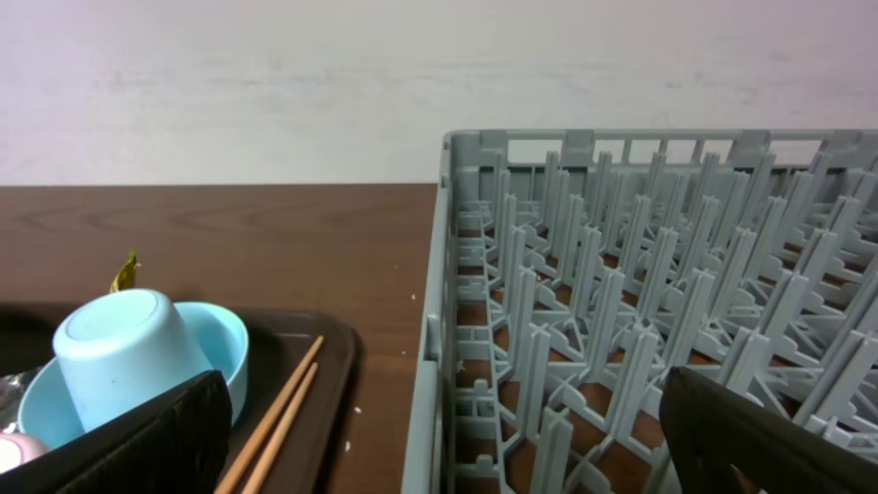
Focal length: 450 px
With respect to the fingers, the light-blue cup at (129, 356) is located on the left.
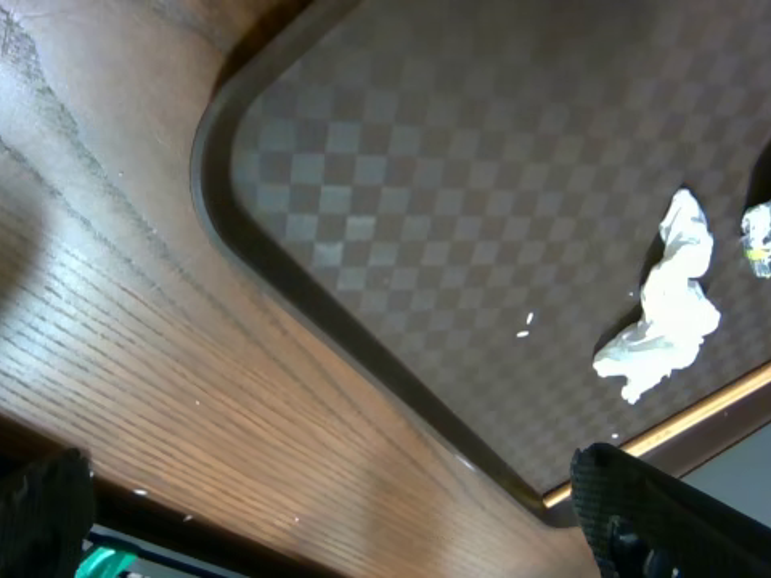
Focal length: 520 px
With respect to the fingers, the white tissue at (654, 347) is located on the right.
